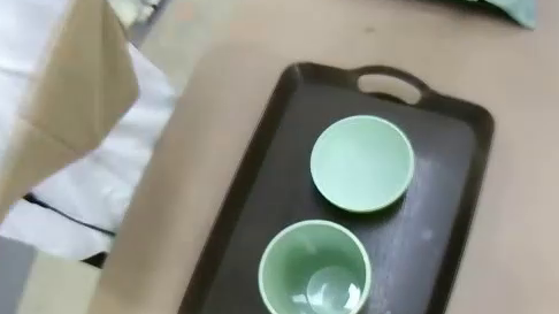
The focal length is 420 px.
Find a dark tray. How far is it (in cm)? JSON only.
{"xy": [414, 239], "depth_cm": 47.4}
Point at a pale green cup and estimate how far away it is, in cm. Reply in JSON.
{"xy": [318, 290], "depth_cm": 47.5}
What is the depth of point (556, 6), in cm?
52.7
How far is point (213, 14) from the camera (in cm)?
180.2
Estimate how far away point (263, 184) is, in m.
0.53
